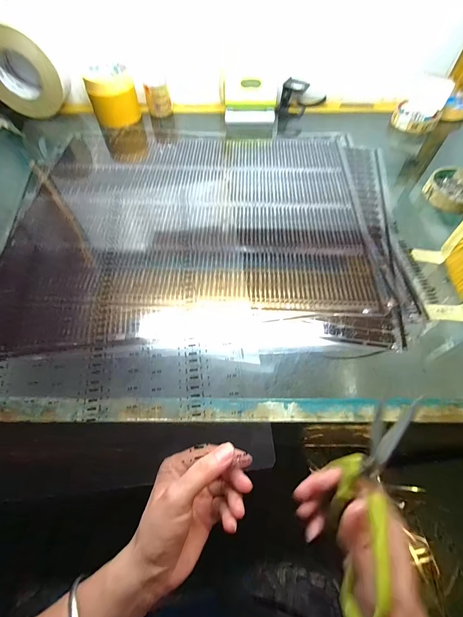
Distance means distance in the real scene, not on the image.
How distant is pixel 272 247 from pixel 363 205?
0.549 feet

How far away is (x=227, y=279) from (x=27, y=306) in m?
0.241

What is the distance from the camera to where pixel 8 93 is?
55.2 centimetres

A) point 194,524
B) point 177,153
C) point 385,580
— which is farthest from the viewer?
point 177,153

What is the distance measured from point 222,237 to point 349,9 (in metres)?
0.561

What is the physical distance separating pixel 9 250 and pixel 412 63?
2.582 feet

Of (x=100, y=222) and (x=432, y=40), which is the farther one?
(x=432, y=40)

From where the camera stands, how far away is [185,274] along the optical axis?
0.366 m

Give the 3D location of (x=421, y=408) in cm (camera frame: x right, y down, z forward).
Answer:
(18.9, 10.0, 28.6)

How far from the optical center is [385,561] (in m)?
0.183

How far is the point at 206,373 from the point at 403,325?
22.8cm

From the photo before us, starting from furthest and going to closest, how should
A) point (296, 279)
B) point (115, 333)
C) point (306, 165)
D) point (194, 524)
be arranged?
point (306, 165), point (296, 279), point (115, 333), point (194, 524)

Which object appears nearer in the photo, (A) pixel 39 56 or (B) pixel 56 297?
(B) pixel 56 297

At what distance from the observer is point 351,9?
1.832ft

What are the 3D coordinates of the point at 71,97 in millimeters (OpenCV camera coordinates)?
(-337, -445, 607)

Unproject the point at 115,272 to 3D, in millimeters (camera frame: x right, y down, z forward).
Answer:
(-148, -46, 367)

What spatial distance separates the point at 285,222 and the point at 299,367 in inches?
8.67

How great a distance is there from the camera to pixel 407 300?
0.343 metres

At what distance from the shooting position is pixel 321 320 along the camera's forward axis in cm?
33.1

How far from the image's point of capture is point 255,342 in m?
0.318

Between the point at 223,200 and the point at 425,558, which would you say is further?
the point at 425,558

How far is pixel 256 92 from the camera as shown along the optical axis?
555mm

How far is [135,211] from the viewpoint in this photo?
16.94 inches
